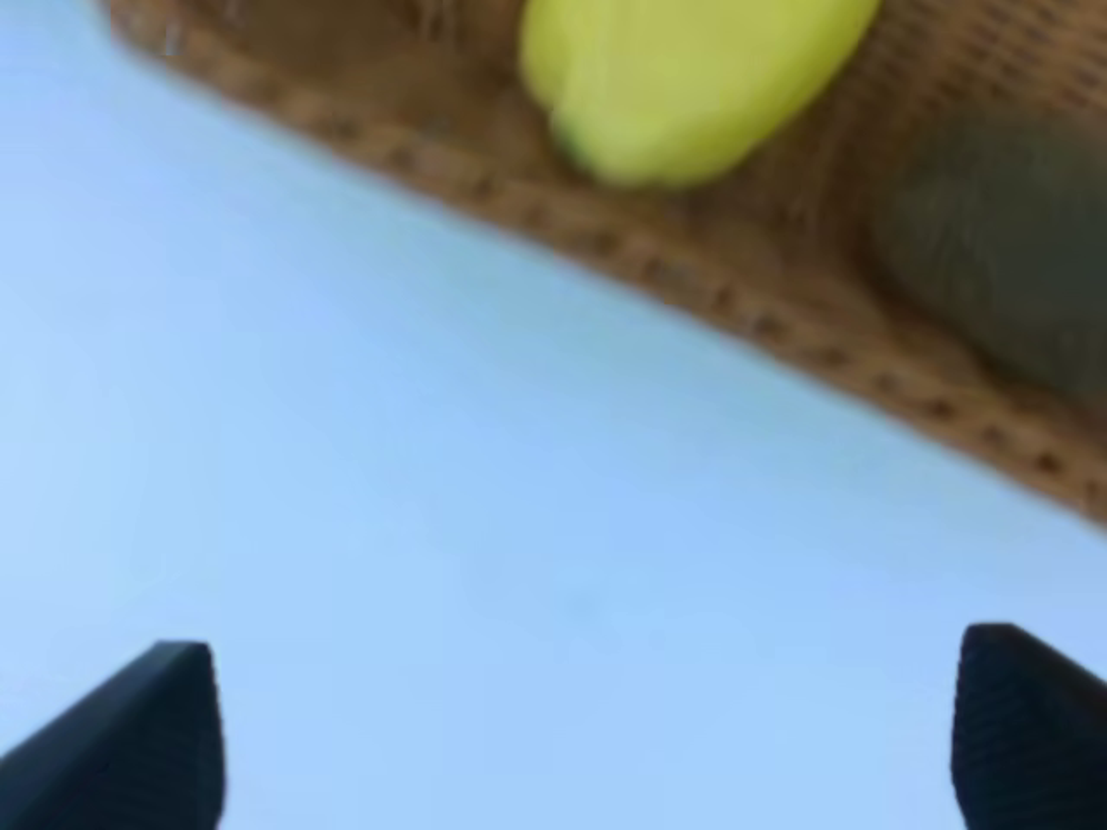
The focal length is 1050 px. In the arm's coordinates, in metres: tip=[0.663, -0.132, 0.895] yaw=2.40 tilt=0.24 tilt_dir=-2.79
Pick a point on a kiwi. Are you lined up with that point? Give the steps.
Kiwi: pixel (990, 223)
Where the gripper would land: (472, 408)
Offset right in the picture ≈ 0.119 m
Offset up in the picture ≈ 0.052 m
Picture right, in the arm's axes = (cos(yaw), sin(yaw)) = (cos(2.40), sin(2.40)) = (-0.737, 0.675)
Picture up, in the arm's axes = (-sin(yaw), cos(yaw)) = (-0.675, -0.737)
Move = offset right * picture right + offset up * picture up = 0.119 * (-0.737, 0.675) + 0.052 * (-0.675, -0.737) = (-0.123, 0.042) m
New position = tip + move = (0.663, -0.132) + (-0.123, 0.042) = (0.540, -0.090) m
Distance to move = sqrt((-0.123)^2 + 0.042^2) = 0.130 m
Lined up (within 0.02 m)? 0.130 >= 0.02, so no
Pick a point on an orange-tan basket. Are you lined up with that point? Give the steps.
Orange-tan basket: pixel (405, 85)
Where the gripper would land: (472, 408)
Offset right in the picture ≈ -0.018 m
Offset up in the picture ≈ 0.080 m
Picture right, in the arm's axes = (cos(yaw), sin(yaw)) = (cos(2.40), sin(2.40)) = (-0.737, 0.675)
Picture up, in the arm's axes = (-sin(yaw), cos(yaw)) = (-0.675, -0.737)
Move = offset right * picture right + offset up * picture up = -0.018 * (-0.737, 0.675) + 0.080 * (-0.675, -0.737) = (-0.041, -0.071) m
New position = tip + move = (0.663, -0.132) + (-0.041, -0.071) = (0.622, -0.203) m
Distance to move = sqrt((-0.041)^2 + (-0.071)^2) = 0.082 m
Lined up (within 0.02 m)? 0.082 >= 0.02, so no
